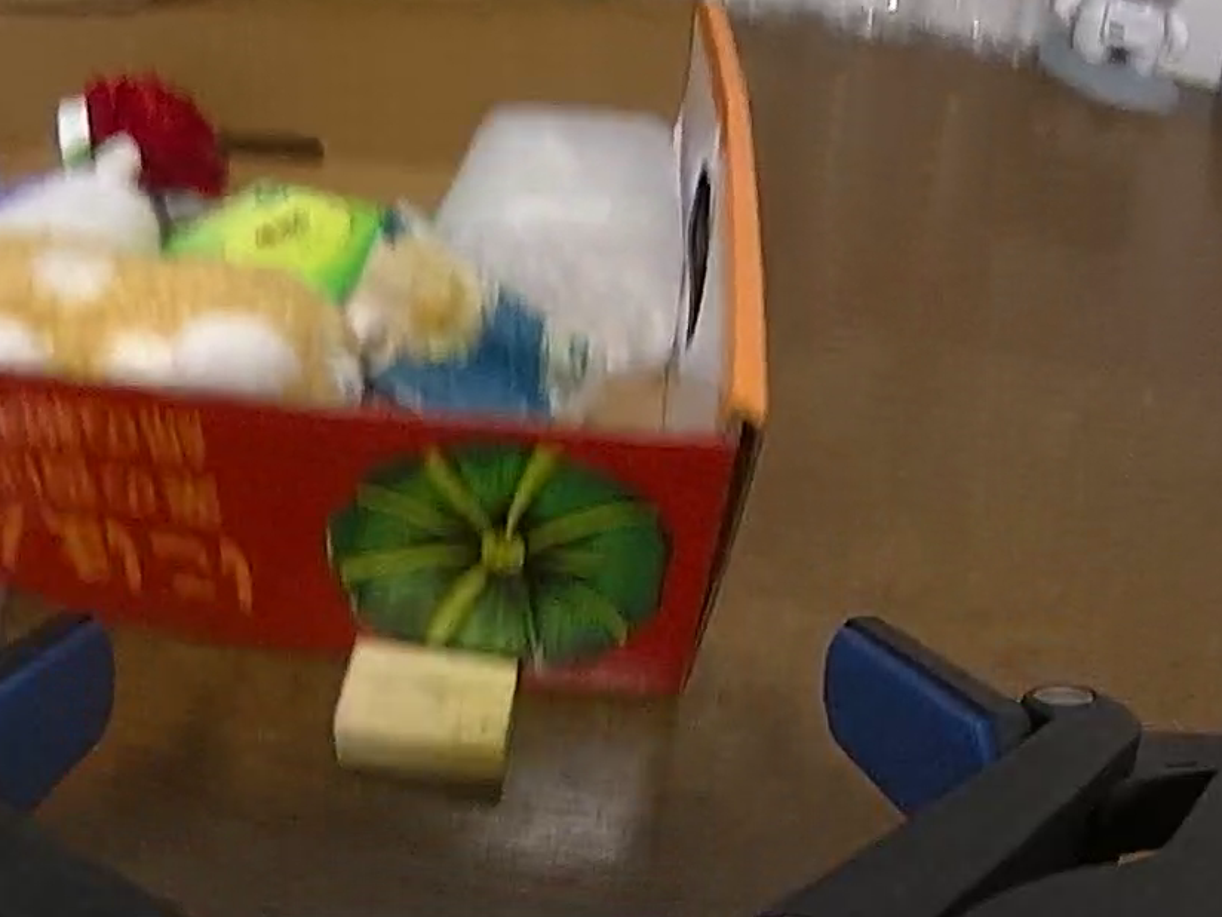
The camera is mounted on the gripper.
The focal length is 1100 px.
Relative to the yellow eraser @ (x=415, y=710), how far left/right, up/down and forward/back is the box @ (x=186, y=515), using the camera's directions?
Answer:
left by 4.2 cm; up by 3.6 cm; back by 0.1 cm
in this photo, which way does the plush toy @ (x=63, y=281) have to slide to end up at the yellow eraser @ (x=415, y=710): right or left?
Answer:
right
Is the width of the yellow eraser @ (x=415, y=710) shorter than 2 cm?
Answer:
no
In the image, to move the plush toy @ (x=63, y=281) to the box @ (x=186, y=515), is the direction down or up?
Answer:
down
